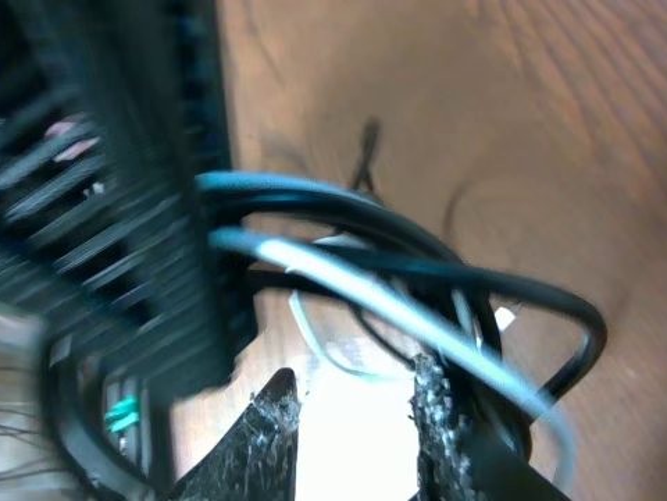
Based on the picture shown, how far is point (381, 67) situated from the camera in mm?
405

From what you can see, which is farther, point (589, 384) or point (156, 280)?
point (589, 384)

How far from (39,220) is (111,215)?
0.039 feet

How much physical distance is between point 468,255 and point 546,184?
0.068 metres

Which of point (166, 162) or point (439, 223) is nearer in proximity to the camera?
point (166, 162)

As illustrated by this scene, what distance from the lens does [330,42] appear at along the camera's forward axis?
0.456 m

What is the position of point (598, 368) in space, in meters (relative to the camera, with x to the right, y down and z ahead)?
(0.144, 0.064, 0.239)

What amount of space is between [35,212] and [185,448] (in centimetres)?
35.4

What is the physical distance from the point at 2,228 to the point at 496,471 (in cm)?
7.6

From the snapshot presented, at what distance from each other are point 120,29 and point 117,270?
0.033 m

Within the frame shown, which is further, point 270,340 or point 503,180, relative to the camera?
point 270,340

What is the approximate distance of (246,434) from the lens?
0.225 feet

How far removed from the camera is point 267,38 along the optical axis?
0.518 metres

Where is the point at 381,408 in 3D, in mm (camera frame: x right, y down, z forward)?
(32, 103, 295)

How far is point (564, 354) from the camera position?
0.249 m

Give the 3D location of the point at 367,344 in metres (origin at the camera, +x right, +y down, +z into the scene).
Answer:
(0.024, 0.066, 0.316)

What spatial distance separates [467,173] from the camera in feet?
1.056

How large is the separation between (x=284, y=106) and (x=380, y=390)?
0.977 ft

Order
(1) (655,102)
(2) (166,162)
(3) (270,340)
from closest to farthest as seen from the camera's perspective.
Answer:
(2) (166,162) → (1) (655,102) → (3) (270,340)

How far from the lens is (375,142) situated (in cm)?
37.8

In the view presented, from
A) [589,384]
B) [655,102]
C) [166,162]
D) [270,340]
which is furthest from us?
[270,340]

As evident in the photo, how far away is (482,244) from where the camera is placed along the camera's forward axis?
29.8cm

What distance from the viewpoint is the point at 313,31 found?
1.567 feet
